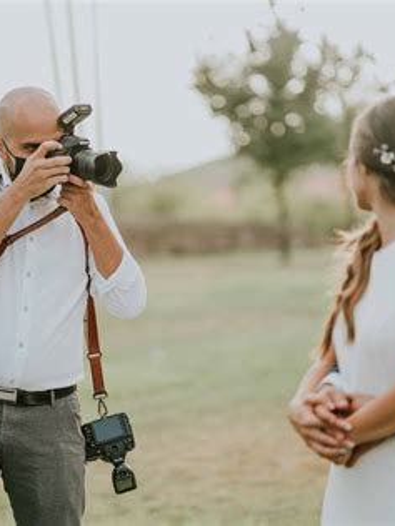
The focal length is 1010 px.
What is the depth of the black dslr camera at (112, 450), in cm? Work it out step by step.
Opposite edges: (106, 415), (117, 494)
Actual size ≈ 27.7 cm
Size in pixels = √((117 − 106)² + (494 − 415)²) = 80 px
Distance = focal length × actual size ÷ size in pixels = 1010 × 27.7 ÷ 80 = 349.7 cm
